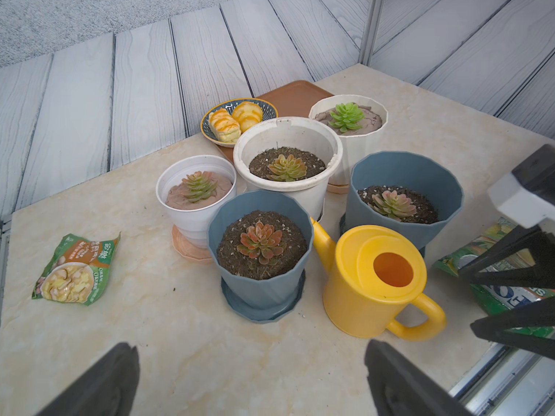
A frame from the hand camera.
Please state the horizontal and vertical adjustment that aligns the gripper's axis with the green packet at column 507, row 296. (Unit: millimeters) 357 millimeters right; 158 millimeters down
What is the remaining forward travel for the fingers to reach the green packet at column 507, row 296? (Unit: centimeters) 18.4 centimeters
